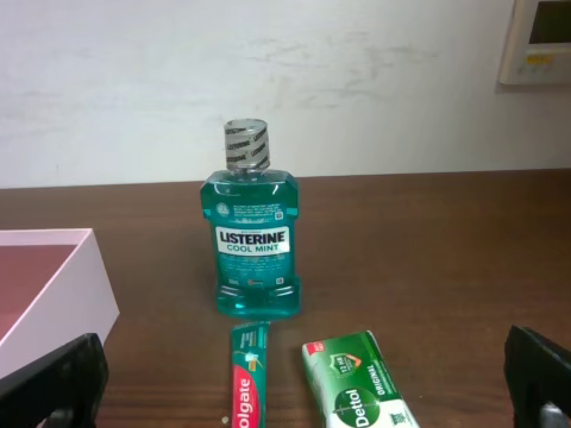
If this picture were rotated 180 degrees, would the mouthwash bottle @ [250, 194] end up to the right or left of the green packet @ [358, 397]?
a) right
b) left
a
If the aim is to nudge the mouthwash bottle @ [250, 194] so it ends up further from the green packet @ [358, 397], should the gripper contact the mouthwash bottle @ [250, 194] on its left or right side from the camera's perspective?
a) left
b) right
b
